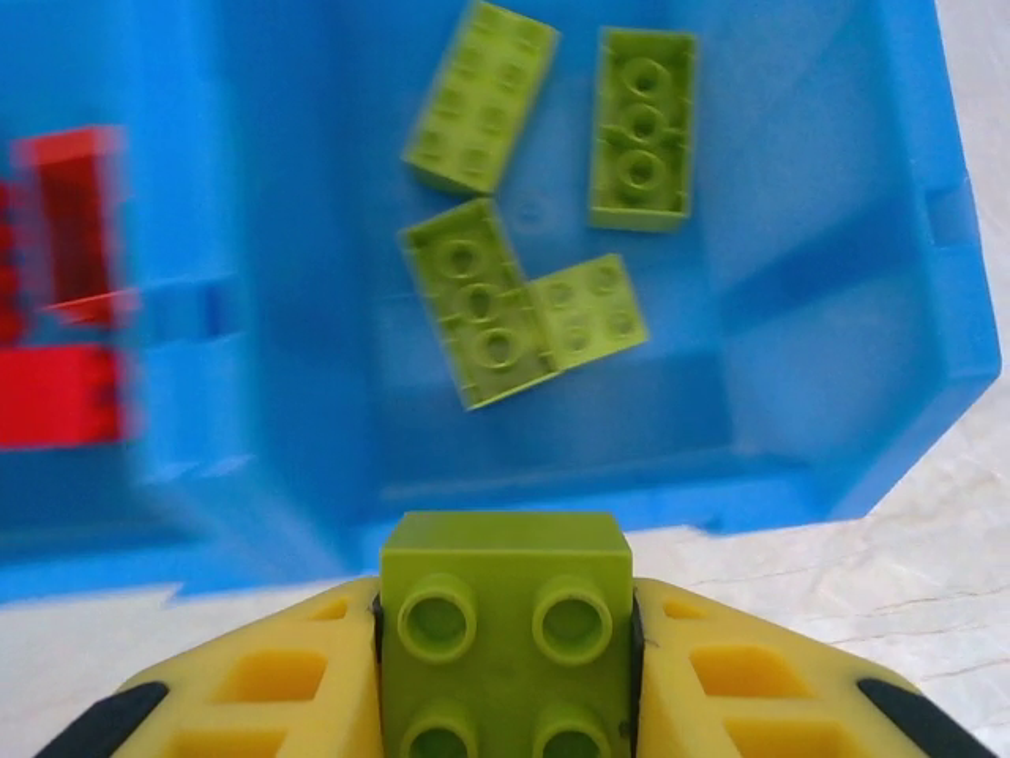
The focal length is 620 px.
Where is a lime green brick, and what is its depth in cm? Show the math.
Position in the image: (507, 607)
Endpoints: (382, 634), (630, 634)
Apparent size = 630 - 382 = 248 px
Physical size ≈ 3.0 cm
Depth = focal length · physical size / apparent size = 620 · 3.0 / 248 = 7.5 cm
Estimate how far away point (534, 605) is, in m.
0.073
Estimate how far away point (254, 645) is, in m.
0.070
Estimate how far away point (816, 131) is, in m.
0.151
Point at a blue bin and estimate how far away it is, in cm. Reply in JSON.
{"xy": [818, 311], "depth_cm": 15.9}
